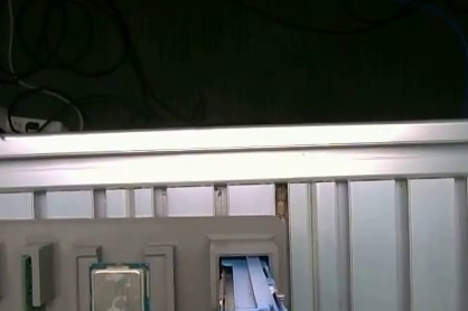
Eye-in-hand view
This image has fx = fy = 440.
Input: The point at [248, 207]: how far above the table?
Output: 0.0 centimeters
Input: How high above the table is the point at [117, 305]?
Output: 2.1 centimeters
